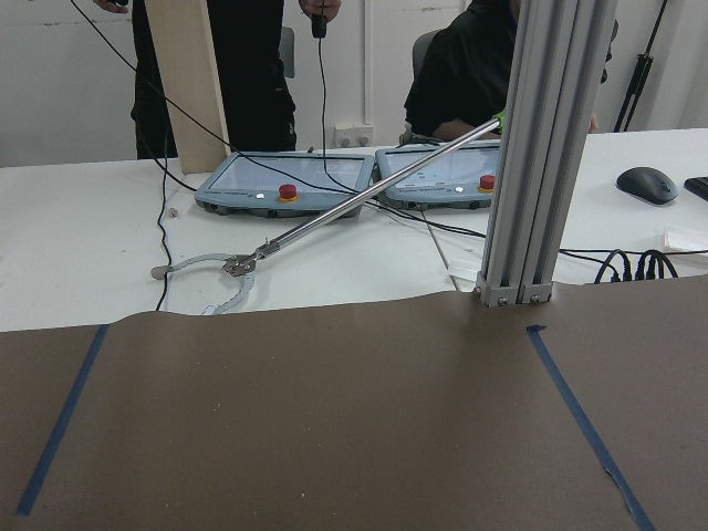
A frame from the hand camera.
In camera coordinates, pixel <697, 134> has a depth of 118.4 cm.
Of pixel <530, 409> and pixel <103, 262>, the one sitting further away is pixel <103, 262>.
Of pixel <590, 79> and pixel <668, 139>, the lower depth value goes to pixel <590, 79>.
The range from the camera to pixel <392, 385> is 42.5 cm.
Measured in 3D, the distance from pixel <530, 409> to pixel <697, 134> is 110.3 cm.
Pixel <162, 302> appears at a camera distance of 68.8 cm.
